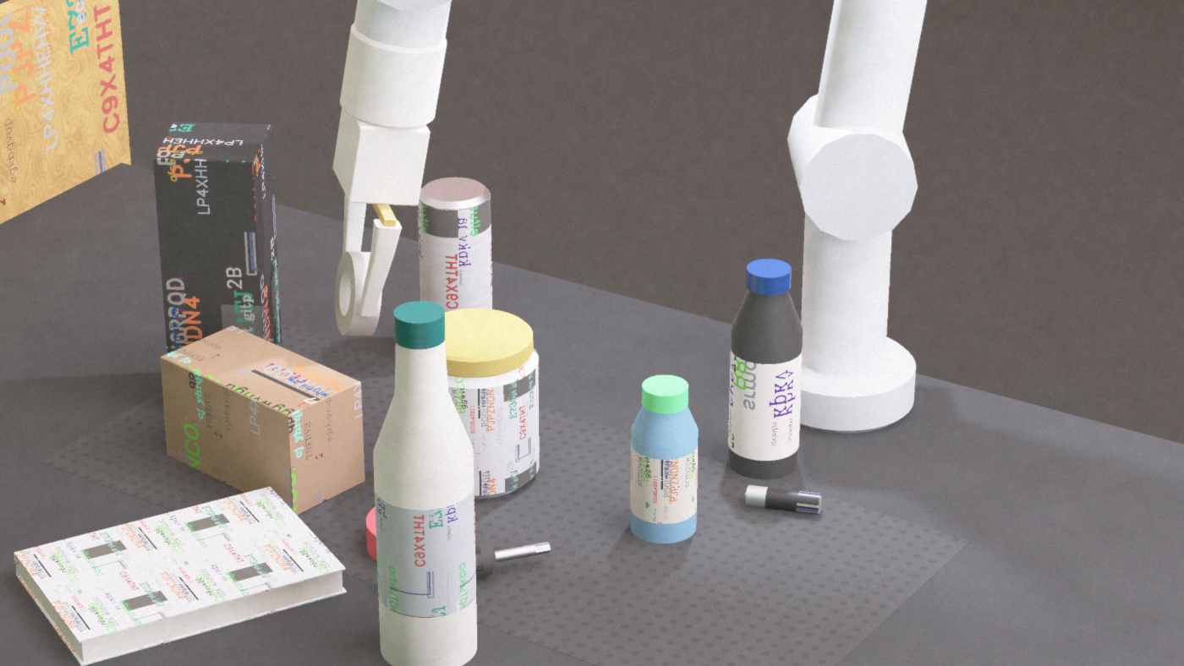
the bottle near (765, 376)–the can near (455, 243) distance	0.3 metres.
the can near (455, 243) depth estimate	2.1 metres.
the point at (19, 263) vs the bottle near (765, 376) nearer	The bottle near (765, 376).
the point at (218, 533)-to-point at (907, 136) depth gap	2.5 metres.
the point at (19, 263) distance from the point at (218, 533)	0.5 metres.
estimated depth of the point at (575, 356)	2.1 metres.
